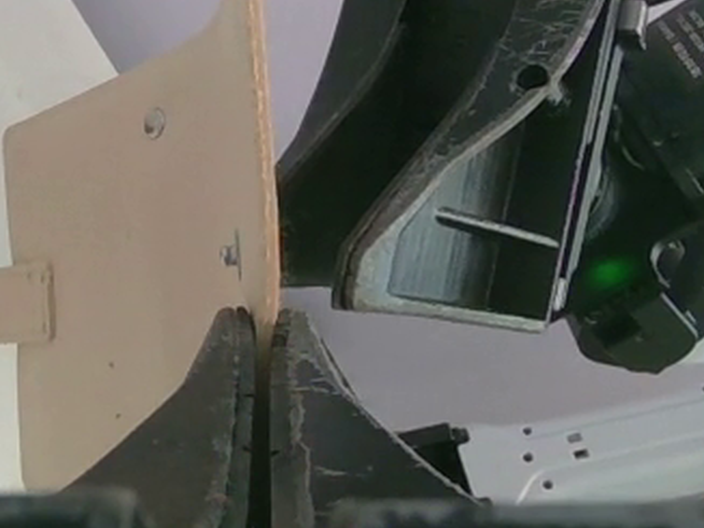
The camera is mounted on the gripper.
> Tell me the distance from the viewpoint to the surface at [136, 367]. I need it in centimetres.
18.3
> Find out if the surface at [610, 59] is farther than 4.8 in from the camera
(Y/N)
Y
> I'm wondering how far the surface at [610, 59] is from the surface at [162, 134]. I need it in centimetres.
14.2
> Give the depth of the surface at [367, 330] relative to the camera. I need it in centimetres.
87.2
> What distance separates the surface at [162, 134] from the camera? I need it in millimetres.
177
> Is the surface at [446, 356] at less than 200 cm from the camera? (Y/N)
Y
